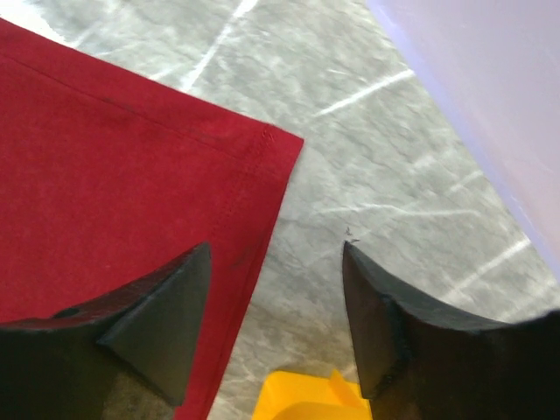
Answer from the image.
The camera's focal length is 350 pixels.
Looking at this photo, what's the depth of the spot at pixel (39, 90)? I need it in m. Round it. The camera is 0.15 m from the spot at pixel (39, 90).
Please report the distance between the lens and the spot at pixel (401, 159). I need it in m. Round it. Approximately 0.21 m.
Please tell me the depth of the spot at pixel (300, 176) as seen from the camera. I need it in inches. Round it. 7 in.
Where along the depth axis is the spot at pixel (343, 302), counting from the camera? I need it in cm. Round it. Maybe 21 cm.
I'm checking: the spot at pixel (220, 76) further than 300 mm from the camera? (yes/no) no
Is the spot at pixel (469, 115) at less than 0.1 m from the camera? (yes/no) no
